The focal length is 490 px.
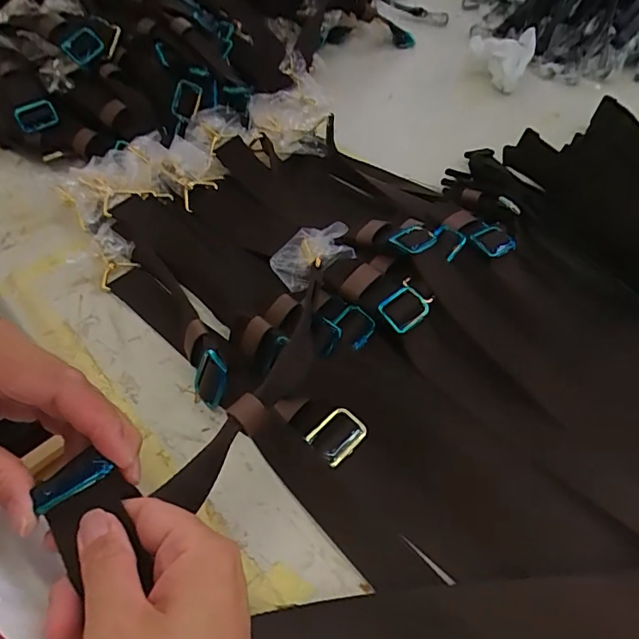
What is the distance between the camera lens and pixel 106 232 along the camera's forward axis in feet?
1.667

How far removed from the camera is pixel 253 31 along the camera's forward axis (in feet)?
2.550

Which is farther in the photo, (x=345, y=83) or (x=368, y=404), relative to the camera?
(x=345, y=83)

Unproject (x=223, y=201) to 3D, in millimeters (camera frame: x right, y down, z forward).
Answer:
(-106, -131, 546)

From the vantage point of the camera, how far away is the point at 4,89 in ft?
2.015

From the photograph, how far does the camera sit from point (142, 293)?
0.475m

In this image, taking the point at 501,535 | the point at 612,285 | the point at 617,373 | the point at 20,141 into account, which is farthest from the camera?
the point at 20,141

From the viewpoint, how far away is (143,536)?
0.240 m

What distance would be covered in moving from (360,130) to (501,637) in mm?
842

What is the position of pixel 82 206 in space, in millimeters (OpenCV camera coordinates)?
(-246, -117, 510)

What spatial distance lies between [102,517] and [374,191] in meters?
0.437

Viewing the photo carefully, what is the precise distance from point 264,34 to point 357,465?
0.687 m

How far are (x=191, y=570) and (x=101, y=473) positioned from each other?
2.92 inches

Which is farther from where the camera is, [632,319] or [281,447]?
[632,319]

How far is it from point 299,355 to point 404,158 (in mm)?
709

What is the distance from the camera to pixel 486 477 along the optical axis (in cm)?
34.7

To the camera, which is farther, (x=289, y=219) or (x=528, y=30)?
(x=528, y=30)

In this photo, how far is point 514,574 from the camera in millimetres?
296

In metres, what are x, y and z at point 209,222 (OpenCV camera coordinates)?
(-0.119, -0.105, 0.533)

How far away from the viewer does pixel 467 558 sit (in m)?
0.311

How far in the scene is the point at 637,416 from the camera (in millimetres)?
390

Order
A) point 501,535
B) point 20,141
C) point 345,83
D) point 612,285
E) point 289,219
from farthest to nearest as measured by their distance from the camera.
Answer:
point 345,83 → point 20,141 → point 289,219 → point 612,285 → point 501,535

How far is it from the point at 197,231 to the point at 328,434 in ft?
0.880
